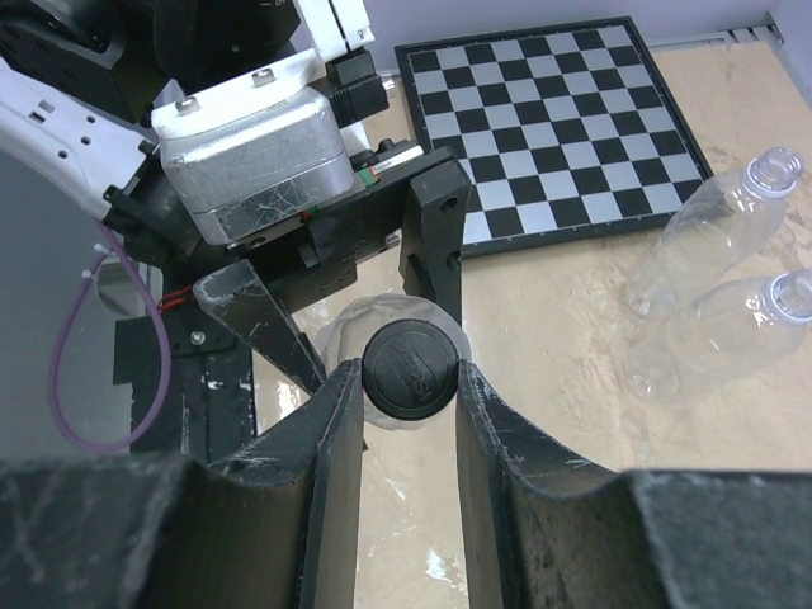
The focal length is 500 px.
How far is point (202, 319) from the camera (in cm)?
48.5
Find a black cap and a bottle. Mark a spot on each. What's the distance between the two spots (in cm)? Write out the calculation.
Black cap: at (410, 364), depth: about 14.4 cm
Bottle: at (733, 212), depth: about 35.3 cm
Gap across the image: about 24.4 cm
Depth gap = 35.3 - 14.4 = 20.9 cm
Straight-line distance = sqrt(gap across the image^2 + depth gap^2) = sqrt(24.4^2 + 20.9^2) = 32.1 cm
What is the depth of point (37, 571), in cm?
3.0
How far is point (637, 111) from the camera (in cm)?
58.4
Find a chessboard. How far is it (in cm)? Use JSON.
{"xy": [565, 127], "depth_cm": 57.3}
